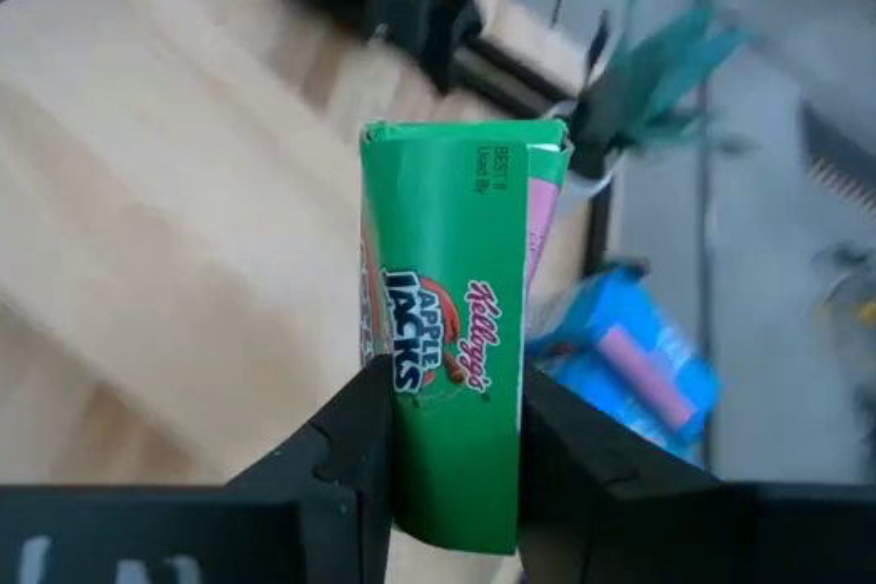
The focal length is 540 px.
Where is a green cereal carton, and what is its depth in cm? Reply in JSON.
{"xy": [456, 176], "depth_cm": 8.2}
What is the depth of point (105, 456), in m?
0.36
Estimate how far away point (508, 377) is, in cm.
8.3
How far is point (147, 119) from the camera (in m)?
0.29
